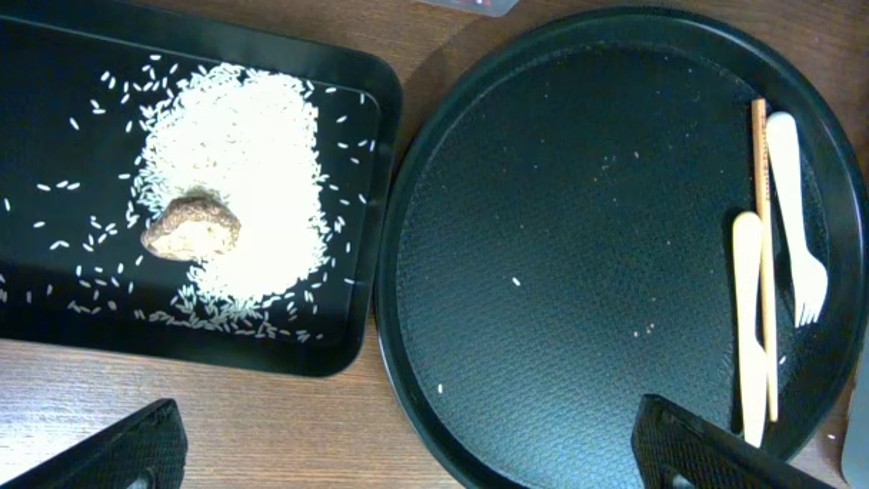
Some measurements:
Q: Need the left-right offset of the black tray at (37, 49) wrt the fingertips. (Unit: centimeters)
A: 22.3 centimeters to the left
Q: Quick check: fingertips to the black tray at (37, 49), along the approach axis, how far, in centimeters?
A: Around 22.8 centimeters
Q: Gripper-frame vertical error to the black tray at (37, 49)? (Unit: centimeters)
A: 6.4 centimeters up
